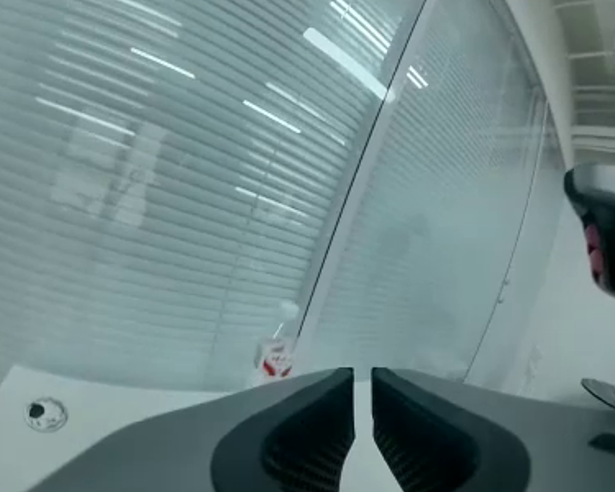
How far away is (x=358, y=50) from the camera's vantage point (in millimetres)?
446

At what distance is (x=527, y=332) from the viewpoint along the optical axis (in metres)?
1.50

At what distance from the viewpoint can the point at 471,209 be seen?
74.2 cm

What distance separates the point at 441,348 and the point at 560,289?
5.439 ft

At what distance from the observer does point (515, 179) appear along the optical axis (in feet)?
2.89

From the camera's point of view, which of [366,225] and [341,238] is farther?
[366,225]

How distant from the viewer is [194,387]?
0.44m

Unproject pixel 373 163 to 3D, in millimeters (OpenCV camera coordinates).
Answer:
(130, -171, 478)

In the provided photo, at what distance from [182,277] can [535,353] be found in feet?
7.18

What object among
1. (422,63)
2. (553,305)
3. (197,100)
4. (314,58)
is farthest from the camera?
(553,305)

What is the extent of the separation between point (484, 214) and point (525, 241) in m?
0.64

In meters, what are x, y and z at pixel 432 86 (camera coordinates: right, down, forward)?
(0.324, -0.449, 0.554)

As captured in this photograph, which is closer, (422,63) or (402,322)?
(422,63)

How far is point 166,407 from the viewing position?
35.6cm

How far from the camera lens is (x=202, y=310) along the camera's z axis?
431mm

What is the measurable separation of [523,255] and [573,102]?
1804 mm

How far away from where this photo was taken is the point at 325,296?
1.625 feet

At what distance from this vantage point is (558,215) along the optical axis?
1.45 metres

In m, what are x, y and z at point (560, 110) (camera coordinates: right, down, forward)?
(1.780, -1.035, 1.091)

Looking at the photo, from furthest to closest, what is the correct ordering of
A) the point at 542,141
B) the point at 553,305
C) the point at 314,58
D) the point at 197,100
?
the point at 553,305 → the point at 542,141 → the point at 314,58 → the point at 197,100

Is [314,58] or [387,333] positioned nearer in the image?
[314,58]

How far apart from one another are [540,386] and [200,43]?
2.70 meters

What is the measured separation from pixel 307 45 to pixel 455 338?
1.11m
